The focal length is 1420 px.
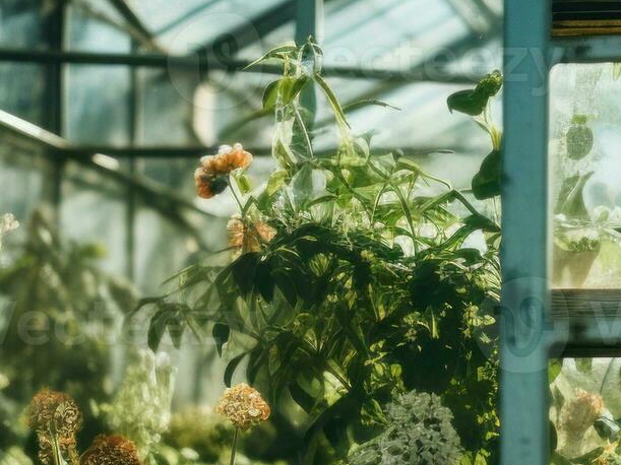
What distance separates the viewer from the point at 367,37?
7.62 meters

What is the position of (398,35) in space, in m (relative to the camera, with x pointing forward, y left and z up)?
(7.66, -0.48, 1.05)

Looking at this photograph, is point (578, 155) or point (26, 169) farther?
point (26, 169)

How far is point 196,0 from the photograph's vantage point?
24.6 feet

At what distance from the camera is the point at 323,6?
7.37 metres

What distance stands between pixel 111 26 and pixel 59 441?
4227 mm

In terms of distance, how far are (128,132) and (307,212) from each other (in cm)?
413

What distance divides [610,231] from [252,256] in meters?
1.03

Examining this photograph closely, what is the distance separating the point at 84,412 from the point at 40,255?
77cm

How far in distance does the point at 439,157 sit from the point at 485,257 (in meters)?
3.59

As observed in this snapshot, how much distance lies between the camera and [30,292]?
7.00 m

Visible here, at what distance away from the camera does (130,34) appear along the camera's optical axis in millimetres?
7538

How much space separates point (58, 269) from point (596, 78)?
16.1ft

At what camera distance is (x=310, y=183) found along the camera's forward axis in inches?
140

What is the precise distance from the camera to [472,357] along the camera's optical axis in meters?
3.08

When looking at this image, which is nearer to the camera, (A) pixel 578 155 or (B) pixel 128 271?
(A) pixel 578 155

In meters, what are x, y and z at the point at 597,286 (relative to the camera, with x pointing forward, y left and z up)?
(2.48, -0.50, -0.09)

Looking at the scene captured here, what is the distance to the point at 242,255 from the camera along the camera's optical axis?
337 cm

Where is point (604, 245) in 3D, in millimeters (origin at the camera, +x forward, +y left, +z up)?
(2506, -522, -21)

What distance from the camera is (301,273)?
3.23 meters
